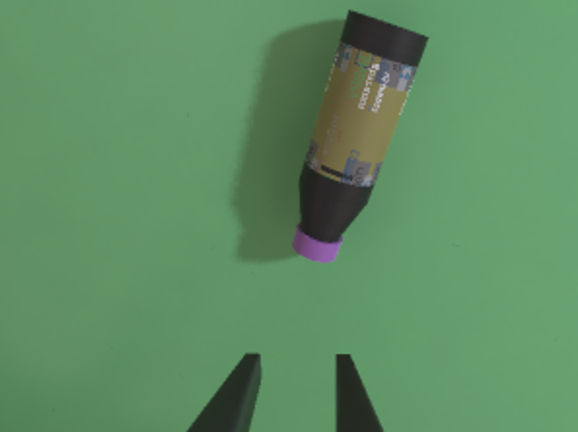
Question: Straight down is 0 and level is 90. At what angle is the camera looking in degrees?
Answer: 23 degrees

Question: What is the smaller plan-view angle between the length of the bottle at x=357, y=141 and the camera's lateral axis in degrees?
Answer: 75 degrees

